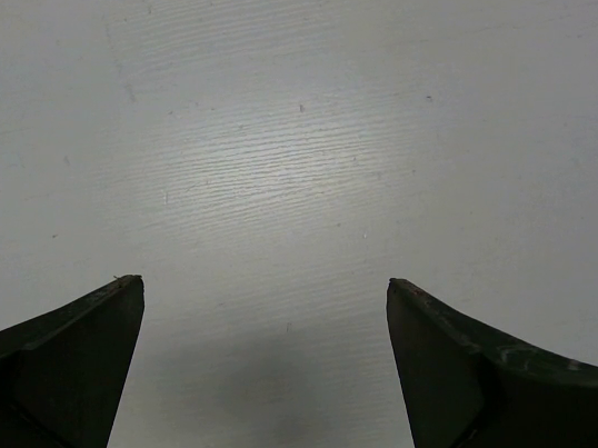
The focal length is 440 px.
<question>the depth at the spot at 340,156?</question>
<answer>306 mm</answer>
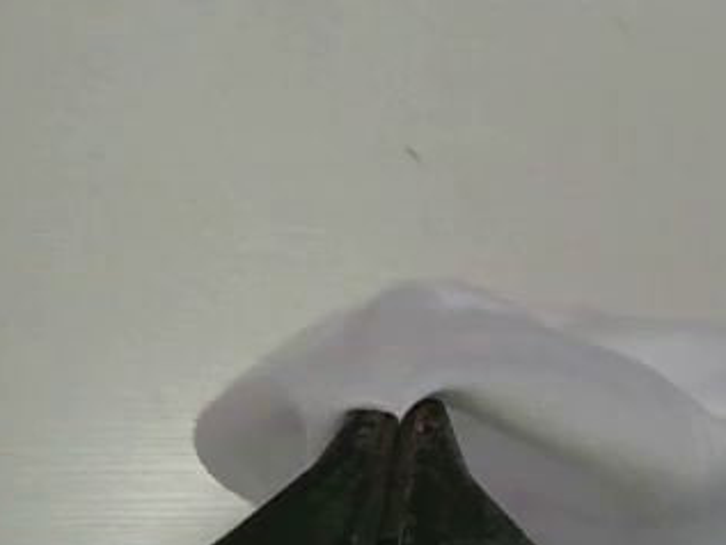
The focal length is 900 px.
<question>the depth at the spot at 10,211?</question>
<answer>469 mm</answer>
